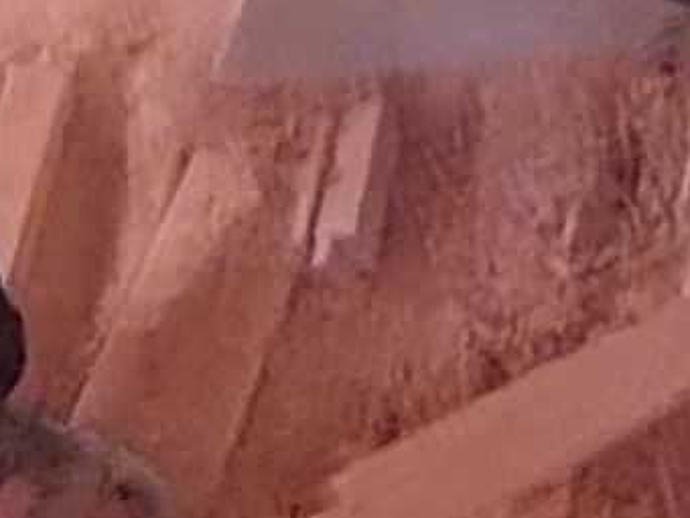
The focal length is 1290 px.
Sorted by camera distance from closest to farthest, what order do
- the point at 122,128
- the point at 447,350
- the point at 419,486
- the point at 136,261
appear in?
the point at 419,486, the point at 447,350, the point at 136,261, the point at 122,128

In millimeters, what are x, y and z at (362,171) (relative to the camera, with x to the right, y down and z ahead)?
(12, -61, 910)

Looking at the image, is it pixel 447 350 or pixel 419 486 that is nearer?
pixel 419 486

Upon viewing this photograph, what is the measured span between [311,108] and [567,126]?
0.628 feet

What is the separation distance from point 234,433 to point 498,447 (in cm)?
17.3

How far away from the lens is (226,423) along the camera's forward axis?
842 millimetres

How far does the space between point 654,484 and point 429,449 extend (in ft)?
0.48

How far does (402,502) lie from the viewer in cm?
74.1

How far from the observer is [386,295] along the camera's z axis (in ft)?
2.84

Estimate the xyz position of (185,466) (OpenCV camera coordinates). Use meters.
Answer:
(-0.102, 0.133, 0.826)

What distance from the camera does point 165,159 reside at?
3.309ft

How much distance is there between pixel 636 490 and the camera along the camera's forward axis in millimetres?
804

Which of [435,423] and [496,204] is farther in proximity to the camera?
[496,204]

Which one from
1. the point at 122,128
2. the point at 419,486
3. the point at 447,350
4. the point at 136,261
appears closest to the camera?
the point at 419,486

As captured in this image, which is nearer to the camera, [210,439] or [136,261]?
[210,439]

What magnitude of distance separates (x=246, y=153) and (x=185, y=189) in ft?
0.18

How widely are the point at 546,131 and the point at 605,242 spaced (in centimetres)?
11.1

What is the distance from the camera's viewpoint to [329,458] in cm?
80.0

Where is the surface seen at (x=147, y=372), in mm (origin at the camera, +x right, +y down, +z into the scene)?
(-136, 78, 883)

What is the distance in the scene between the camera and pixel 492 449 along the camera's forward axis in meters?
0.77

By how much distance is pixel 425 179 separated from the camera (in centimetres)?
92.8

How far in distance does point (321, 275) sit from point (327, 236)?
0.03 meters

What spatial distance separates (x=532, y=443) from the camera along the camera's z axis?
781 mm
